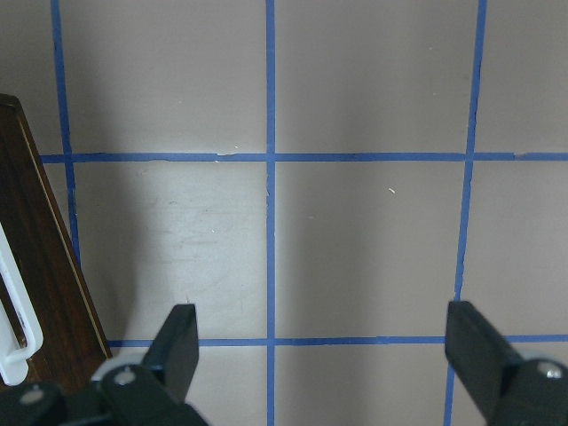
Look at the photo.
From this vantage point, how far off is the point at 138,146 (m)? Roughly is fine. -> 0.48 m
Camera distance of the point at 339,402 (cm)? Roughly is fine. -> 55 cm
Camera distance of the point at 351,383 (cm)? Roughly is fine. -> 55 cm
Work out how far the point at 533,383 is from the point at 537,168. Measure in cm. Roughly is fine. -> 48 cm
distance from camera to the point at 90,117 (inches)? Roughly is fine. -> 19 in
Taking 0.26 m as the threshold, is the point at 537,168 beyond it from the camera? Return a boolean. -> true
